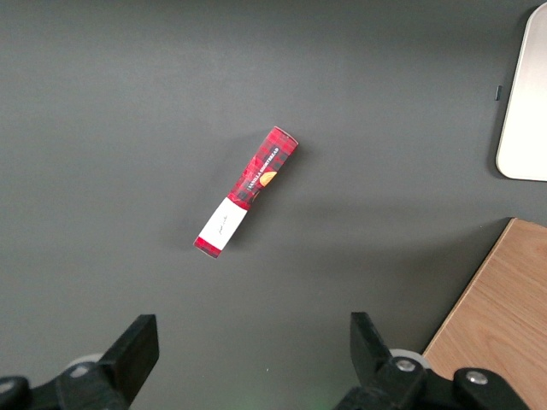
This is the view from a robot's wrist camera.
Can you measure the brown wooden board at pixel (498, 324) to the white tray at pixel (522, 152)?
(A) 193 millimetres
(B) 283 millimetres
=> (B)
